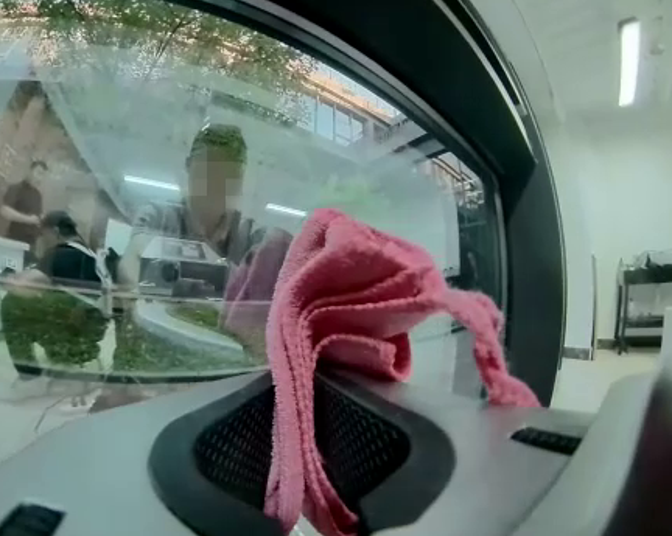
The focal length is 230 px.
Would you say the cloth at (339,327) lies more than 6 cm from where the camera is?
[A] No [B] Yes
B

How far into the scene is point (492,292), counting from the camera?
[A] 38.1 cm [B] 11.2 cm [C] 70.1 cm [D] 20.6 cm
A

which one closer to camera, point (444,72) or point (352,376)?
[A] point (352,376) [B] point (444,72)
A

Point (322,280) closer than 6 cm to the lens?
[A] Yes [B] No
B

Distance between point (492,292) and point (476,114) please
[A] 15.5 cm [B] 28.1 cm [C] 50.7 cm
B

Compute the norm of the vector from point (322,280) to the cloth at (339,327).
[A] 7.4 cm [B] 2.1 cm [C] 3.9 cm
B

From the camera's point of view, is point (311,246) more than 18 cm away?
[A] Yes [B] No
B

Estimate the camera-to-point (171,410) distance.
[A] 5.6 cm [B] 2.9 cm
A

